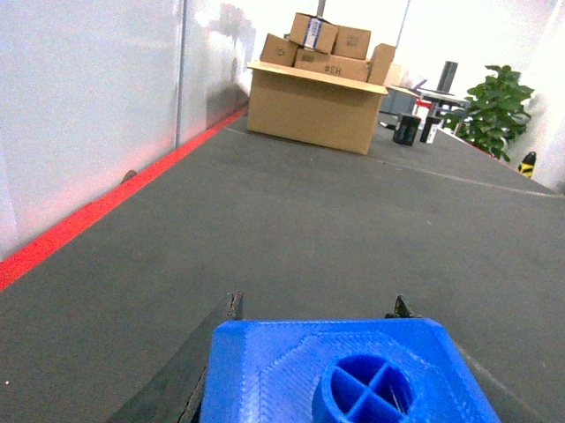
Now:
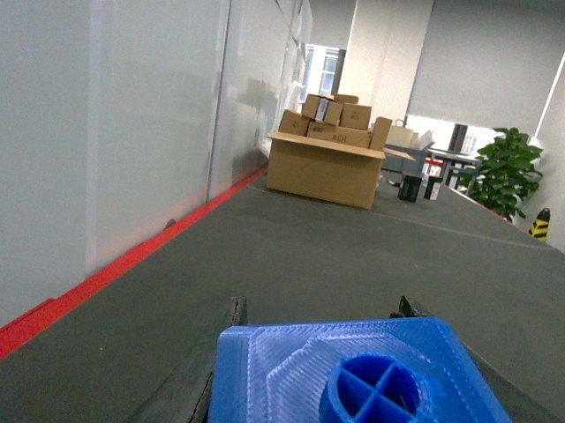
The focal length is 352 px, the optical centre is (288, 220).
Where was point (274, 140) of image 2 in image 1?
[255, 71]
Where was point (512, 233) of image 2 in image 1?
[520, 181]
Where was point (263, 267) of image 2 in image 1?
[249, 231]
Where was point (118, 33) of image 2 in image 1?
out of view
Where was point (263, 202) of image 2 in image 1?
[244, 147]
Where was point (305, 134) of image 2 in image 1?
[293, 64]
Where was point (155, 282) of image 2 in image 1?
[104, 260]
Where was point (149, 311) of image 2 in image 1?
[93, 306]
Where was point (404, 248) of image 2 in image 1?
[412, 201]
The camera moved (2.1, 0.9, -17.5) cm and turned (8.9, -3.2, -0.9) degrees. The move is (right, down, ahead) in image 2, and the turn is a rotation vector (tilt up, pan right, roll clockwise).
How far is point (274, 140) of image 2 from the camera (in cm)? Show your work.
In image 1: (255, 71)
Lens distortion: small
With the camera's turn undone = (255, 71) rotated by (-8.9, 3.2, 0.9) degrees = (278, 132)
Disparity in y = 132 - 140 = -8 px, too small to triangulate
Depth by eye ≈ 148.1 cm
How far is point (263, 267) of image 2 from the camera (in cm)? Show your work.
In image 1: (249, 231)
Lens distortion: small
With the camera's turn undone = (249, 231) rotated by (-8.9, 3.2, 0.9) degrees = (268, 286)
Disparity in y = 286 - 267 = 19 px
Pixels from centre = 286 - 220 = 66 px
Depth = (focal length × move down - pixels from centre × move ahead) / disparity = (352 × 0.9 - 66 × (-17.5)) / 19 = (316.8 - (-1155)) / 19 = 1471.8 / 19 = 77.5 cm
